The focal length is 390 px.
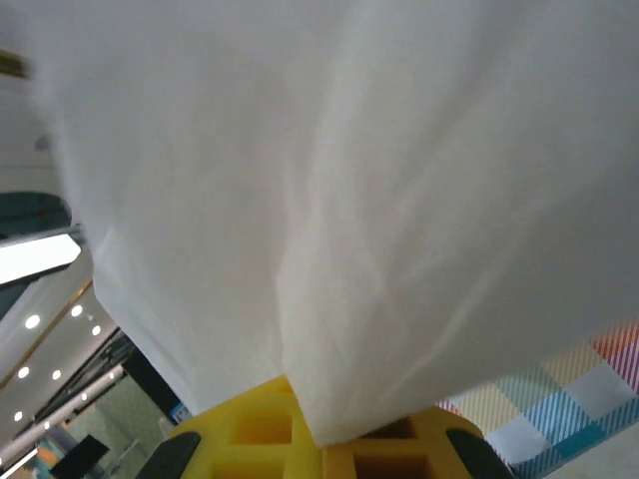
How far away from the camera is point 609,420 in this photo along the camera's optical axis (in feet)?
2.33

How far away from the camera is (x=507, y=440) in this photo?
0.75 metres

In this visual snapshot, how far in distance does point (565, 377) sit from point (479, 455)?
31.98 inches

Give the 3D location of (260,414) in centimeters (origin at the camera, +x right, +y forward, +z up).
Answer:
(-1.0, 7.1, -3.2)

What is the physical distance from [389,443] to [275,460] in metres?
0.02

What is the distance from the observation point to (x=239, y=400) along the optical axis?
2.90 inches

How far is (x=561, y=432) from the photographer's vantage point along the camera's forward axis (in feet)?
2.40

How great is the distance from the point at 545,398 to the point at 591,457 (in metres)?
0.10

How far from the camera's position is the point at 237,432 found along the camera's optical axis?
0.07 meters

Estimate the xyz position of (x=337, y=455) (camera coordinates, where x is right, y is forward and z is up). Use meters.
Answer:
(0.003, 0.057, -0.031)

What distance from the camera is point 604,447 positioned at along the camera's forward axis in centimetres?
64.6

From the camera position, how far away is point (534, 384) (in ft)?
2.37

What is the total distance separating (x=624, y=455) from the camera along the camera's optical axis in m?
0.61

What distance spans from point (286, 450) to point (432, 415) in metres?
0.03
